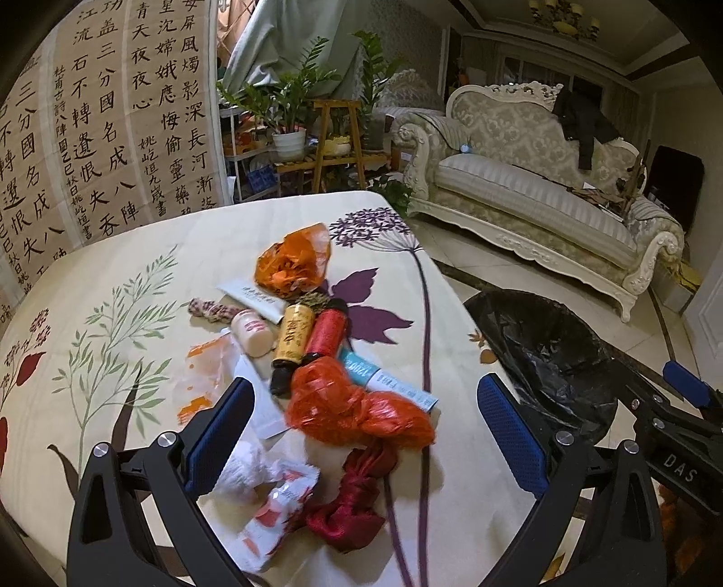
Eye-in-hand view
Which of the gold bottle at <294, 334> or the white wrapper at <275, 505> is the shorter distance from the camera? the white wrapper
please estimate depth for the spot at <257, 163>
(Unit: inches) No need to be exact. 48 inches
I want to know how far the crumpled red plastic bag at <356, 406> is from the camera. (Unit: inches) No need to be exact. 5 inches
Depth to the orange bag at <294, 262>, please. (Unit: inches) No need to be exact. 9 inches
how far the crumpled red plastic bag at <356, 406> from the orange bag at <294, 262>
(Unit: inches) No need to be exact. 5 inches
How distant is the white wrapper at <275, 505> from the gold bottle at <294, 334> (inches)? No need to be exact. 5 inches
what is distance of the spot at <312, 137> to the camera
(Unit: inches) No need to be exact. 44 inches
